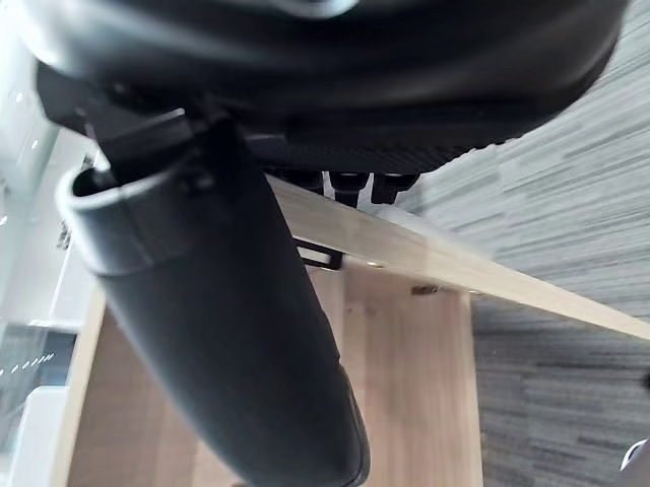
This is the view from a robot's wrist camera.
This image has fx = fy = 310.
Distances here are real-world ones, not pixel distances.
[request] How far does point column 592, row 49 sit from point column 570, row 135?
[reply] I'd say 95.6 centimeters.
[request] How far does point column 241, row 406 lie from the point of view of this shot?
[reply] It's 6.1 centimeters away.
[request] Tell me how far into the scene point column 570, row 135 sits, measured from the camera.
[reply] 77.6 centimeters from the camera.
[request] Find the depth of point column 542, row 392.
[reply] About 70.6 centimeters from the camera.
[request] Please tell me the depth of point column 220, row 420 as seen from the camera.
[reply] I'd say 6.1 centimeters.
